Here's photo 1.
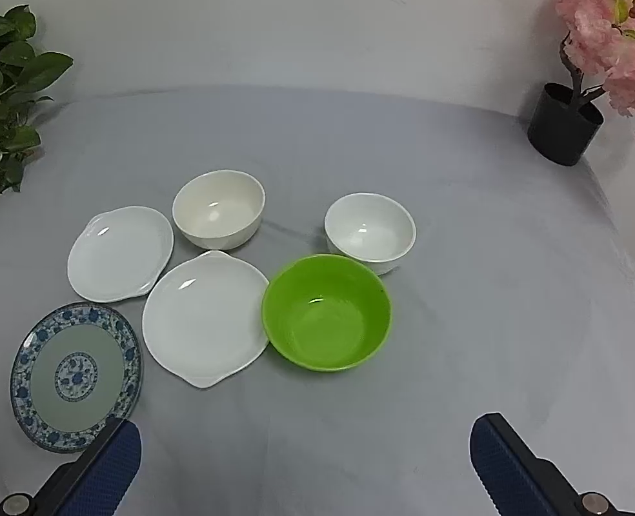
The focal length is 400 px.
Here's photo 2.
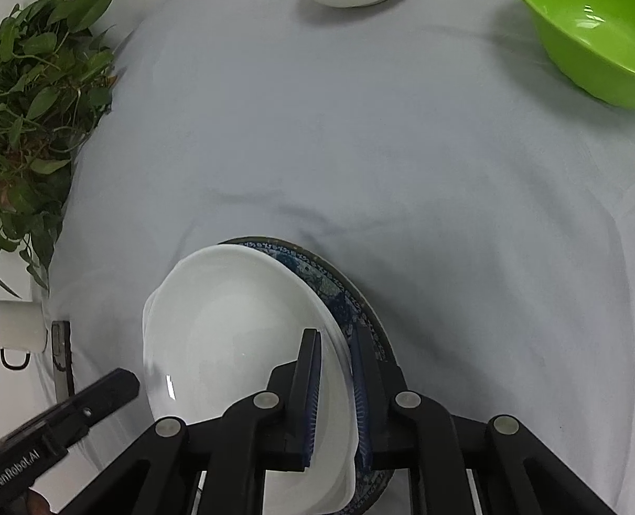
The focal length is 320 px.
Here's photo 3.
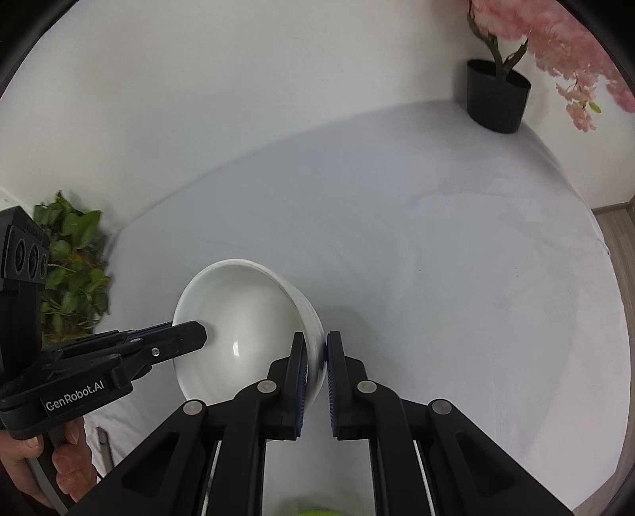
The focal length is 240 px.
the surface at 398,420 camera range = 60 mm.
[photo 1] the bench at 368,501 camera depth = 317 mm.
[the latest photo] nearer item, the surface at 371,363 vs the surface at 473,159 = The surface at 371,363.
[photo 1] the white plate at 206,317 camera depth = 421 mm.
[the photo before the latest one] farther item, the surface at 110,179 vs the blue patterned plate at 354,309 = The surface at 110,179.
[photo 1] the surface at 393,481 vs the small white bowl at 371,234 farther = The small white bowl at 371,234.
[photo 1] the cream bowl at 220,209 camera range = 516 mm.
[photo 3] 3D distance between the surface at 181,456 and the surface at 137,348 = 95 mm.
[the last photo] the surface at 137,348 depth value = 110 mm.
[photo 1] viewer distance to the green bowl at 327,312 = 430 mm.
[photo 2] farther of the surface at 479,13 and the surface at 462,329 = The surface at 479,13.
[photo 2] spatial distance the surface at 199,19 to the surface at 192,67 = 141 mm.
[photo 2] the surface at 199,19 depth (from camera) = 366 mm.
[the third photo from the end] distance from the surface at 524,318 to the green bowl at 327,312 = 241 mm.
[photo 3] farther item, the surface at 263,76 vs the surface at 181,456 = The surface at 263,76.
